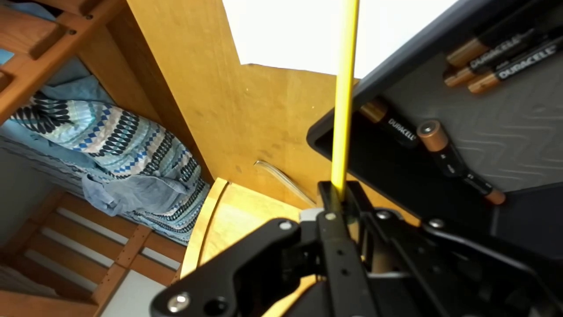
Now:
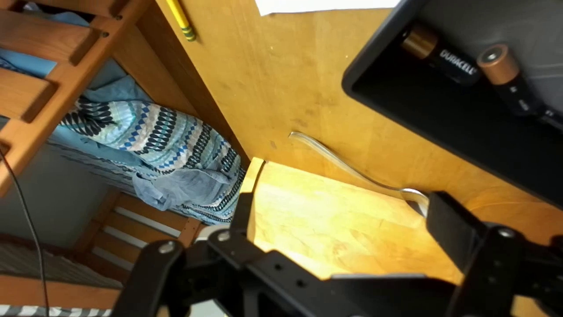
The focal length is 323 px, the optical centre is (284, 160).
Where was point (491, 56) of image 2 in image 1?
[427, 129]
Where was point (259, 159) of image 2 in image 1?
[223, 180]
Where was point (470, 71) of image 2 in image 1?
[411, 137]
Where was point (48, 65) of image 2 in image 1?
[4, 55]
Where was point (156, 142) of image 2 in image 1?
[114, 146]
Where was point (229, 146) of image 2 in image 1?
[191, 156]
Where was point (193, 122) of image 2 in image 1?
[156, 129]
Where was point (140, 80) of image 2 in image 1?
[104, 81]
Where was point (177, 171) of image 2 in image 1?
[133, 177]
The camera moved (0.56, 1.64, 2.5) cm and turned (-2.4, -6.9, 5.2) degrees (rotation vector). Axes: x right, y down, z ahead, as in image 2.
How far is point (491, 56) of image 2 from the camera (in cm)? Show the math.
Same point in image 1: (427, 129)
Lens distortion: small
Without the rotation = (427, 129) rotated by (2.4, 6.9, -5.2) degrees = (473, 97)
Shift in y = 97 - 56 = 41 px
Pixels from centre = 97 - 160 = -63 px
Depth = (focal length * move down - pixels from centre * move ahead) / shift = (323 * 1.64 - (-63) * 2.5) / 41 = (529.72 - (-157.5)) / 41 = 687.22 / 41 = 16.8 cm
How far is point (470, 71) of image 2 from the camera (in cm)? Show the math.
Same point in image 1: (411, 137)
Lens distortion: small
Without the rotation = (411, 137) rotated by (2.4, 6.9, -5.2) degrees = (456, 108)
Shift in y = 108 - 71 = 37 px
Pixels from centre = 108 - 160 = -52 px
Depth = (focal length * move down - pixels from centre * move ahead) / shift = (323 * 1.64 - (-52) * 2.5) / 37 = (529.72 - (-130)) / 37 = 659.72 / 37 = 17.8 cm
